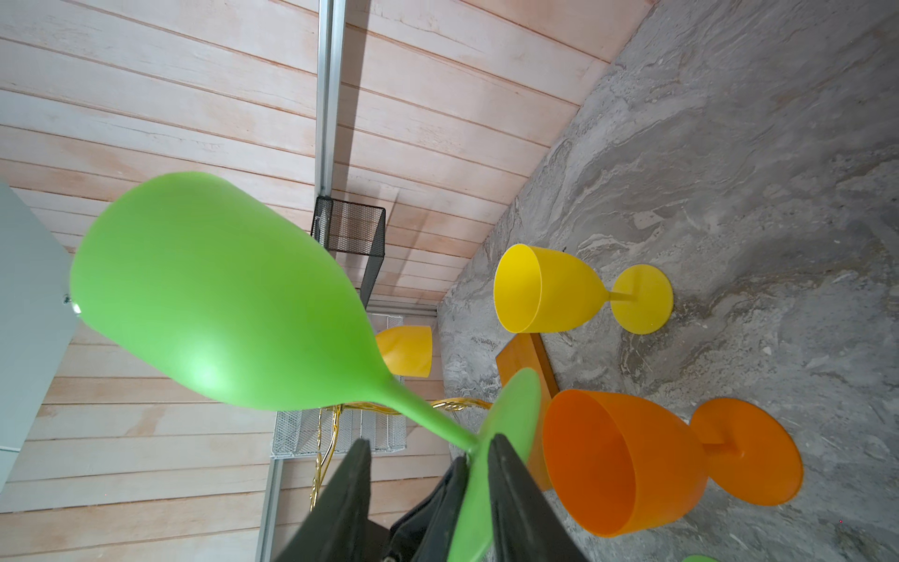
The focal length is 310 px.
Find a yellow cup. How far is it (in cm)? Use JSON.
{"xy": [550, 293], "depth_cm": 28.2}
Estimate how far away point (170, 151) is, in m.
0.56
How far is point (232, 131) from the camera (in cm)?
53.6
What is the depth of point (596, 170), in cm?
44.7
